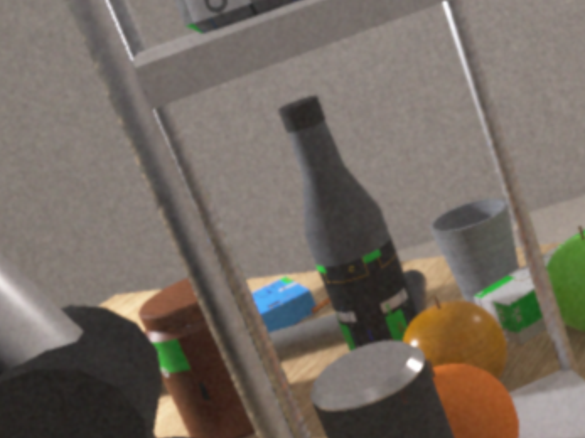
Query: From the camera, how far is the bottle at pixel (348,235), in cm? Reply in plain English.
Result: Seen from the camera, the bottle at pixel (348,235) lies at a depth of 65.9 centimeters.
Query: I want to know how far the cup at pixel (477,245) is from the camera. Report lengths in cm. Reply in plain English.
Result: The cup at pixel (477,245) appears at a camera distance of 73.8 centimeters.
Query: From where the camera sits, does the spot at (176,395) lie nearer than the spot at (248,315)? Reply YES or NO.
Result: NO
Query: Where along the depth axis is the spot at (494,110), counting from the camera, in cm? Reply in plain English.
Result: The spot at (494,110) is at a depth of 55.9 centimeters.
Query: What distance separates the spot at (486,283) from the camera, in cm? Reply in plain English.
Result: From the lens, the spot at (486,283) is about 75.2 centimeters away.
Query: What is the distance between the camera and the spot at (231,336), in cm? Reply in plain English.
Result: The z-distance from the camera to the spot at (231,336) is 32.7 centimeters.
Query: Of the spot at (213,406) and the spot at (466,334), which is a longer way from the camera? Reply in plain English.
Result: Of the spot at (213,406) and the spot at (466,334), the one with the larger depth is the spot at (213,406).
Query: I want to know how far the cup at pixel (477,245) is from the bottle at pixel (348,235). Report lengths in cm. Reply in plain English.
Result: The straight-line distance between the cup at pixel (477,245) and the bottle at pixel (348,235) is 13.6 centimeters.
